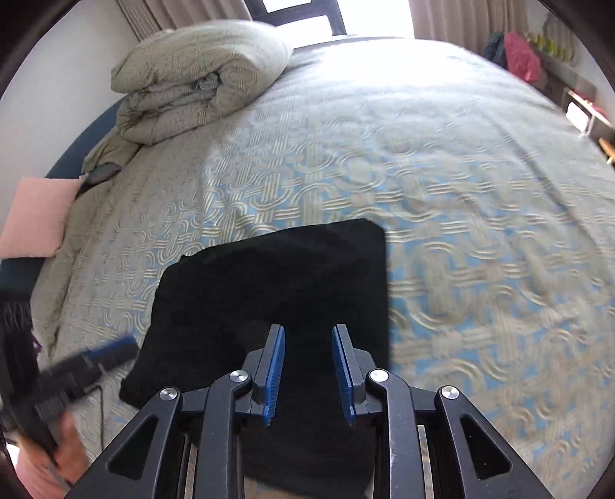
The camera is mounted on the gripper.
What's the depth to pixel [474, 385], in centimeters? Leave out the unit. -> 13.4
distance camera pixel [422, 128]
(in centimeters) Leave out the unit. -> 29.2
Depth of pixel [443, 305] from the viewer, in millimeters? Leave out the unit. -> 170
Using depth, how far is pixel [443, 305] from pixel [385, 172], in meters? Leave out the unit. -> 0.179
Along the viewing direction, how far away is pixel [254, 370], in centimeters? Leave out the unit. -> 8.4
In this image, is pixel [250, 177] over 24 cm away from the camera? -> yes
